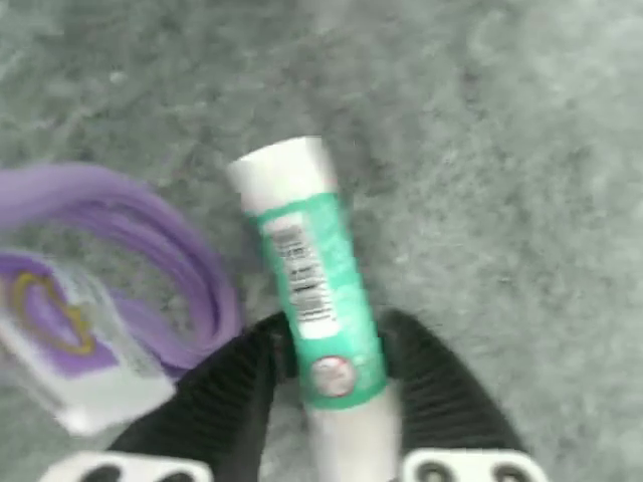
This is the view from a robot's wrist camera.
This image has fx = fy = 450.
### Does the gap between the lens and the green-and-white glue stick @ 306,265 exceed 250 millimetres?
nope

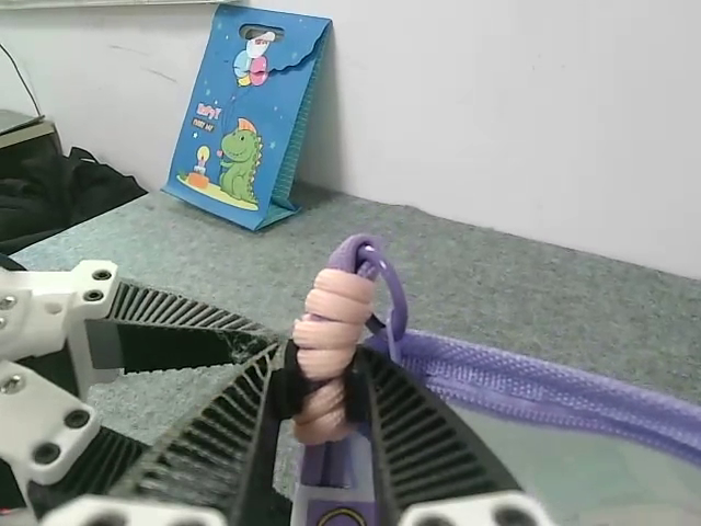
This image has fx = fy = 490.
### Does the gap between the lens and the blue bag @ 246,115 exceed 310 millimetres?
yep

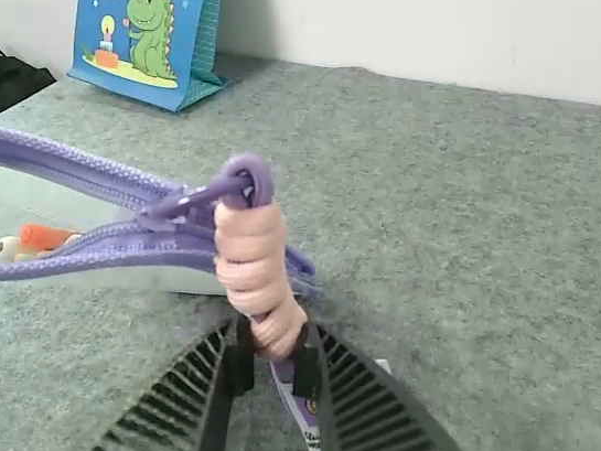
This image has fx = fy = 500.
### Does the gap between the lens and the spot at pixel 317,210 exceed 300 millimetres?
yep

